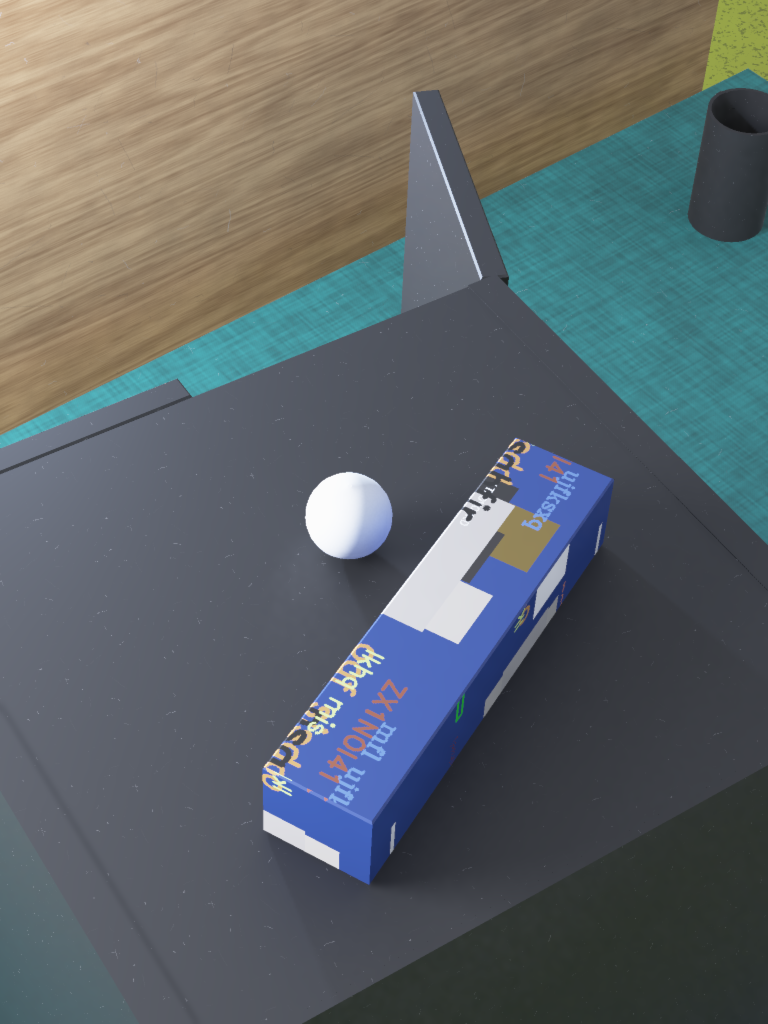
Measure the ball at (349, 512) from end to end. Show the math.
Physical size ≈ 3.4 cm
Edges: (349, 473), (349, 558)
Apparent size = 558 - 473 = 85 px
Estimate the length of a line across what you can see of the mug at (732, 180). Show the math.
Physical size ≈ 13.1 cm
Edges: (721, 240), (750, 89)
Apparent size = sqrt((750 - 721)^2 + (240 - 89)^2) = 154 px
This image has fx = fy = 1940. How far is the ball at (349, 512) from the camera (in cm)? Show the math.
Distance from the camera = focal length * physical size / apparent size = 1940 * 3.4 / 85 = 77.6 cm
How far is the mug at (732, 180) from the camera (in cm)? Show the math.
Distance from the camera = focal length * physical size / apparent size = 1940 * 13.1 / 154 = 165.0 cm
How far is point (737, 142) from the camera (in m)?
1.63
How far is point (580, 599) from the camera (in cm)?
79.3
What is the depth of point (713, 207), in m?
1.69
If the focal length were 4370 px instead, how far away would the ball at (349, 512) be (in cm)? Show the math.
Distance from the camera = focal length * physical size / apparent size = 4370 * 3.4 / 85 = 174.8 cm
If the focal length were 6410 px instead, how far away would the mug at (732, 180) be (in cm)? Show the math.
Distance from the camera = focal length * physical size / apparent size = 6410 * 13.1 / 154 = 545.3 cm
